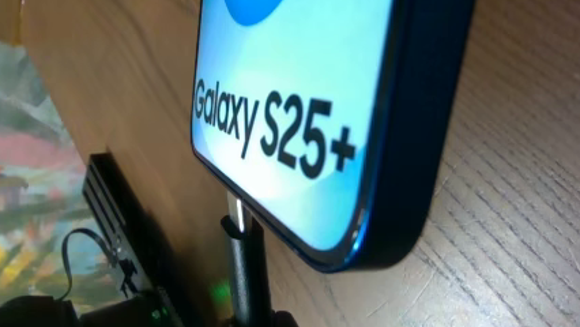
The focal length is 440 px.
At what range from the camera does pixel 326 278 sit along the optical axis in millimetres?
265

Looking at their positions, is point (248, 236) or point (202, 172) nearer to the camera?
point (248, 236)

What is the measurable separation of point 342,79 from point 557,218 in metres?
0.169

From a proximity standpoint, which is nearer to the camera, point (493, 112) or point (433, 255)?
point (493, 112)

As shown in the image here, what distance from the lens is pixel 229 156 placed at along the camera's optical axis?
75mm

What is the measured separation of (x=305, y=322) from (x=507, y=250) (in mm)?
135

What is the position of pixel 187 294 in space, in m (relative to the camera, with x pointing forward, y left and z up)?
(0.374, 0.090, -0.115)

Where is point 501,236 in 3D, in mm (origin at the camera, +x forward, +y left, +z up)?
(195, -88, -31)

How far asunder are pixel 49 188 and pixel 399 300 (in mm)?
916

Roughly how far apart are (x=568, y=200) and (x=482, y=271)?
0.152ft

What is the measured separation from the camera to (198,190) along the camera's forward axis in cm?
35.1

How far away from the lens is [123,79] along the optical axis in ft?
1.394

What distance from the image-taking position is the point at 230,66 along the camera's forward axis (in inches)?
3.00

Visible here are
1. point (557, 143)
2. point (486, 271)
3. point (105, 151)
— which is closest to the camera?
point (557, 143)

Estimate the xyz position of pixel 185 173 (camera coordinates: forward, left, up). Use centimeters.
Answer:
(36.2, 8.7, -0.9)

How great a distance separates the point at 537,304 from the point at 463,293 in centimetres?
3.0

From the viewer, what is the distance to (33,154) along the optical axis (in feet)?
2.788

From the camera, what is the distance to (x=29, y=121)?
2.613 ft

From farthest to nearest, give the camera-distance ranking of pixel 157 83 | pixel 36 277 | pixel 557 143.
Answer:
1. pixel 36 277
2. pixel 157 83
3. pixel 557 143

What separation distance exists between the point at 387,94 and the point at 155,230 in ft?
1.310

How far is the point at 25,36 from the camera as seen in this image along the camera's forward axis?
64.4 centimetres

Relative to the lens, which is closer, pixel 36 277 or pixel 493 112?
pixel 493 112

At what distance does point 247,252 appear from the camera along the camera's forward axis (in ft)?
0.265
